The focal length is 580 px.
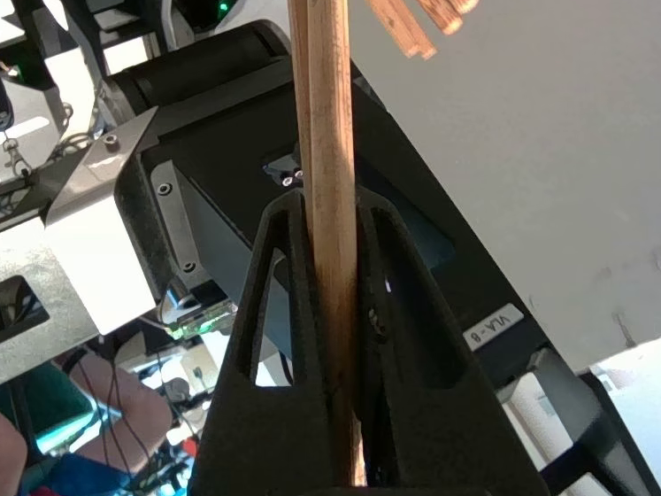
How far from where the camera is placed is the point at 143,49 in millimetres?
716

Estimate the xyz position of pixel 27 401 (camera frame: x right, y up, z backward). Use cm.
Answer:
(-85.2, -43.2, -153.4)

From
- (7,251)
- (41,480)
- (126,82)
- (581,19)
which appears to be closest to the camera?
(581,19)

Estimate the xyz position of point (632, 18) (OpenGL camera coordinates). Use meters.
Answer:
(0.081, 0.062, -0.162)

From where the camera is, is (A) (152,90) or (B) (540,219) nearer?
(B) (540,219)

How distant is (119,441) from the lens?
1.55 metres

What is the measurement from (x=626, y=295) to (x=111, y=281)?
13.79 inches

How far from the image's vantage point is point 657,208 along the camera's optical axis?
172 mm

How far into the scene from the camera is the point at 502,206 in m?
0.20

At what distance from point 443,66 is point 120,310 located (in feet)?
1.12

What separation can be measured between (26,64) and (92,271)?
15.02 inches

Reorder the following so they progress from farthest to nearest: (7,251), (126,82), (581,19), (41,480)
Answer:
(41,480)
(126,82)
(7,251)
(581,19)

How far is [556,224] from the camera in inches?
7.50

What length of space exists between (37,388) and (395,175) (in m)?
1.53

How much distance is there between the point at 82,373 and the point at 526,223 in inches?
65.64

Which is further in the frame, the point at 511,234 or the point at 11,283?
the point at 11,283

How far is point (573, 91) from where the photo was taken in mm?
177

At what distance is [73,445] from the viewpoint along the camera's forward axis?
4.943ft

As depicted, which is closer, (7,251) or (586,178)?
(586,178)

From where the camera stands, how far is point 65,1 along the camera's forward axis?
617 mm

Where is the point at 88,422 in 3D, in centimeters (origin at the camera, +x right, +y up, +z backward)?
(-67.8, -48.9, -154.7)

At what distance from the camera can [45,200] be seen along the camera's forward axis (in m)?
0.36

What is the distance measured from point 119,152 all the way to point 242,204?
0.345 feet
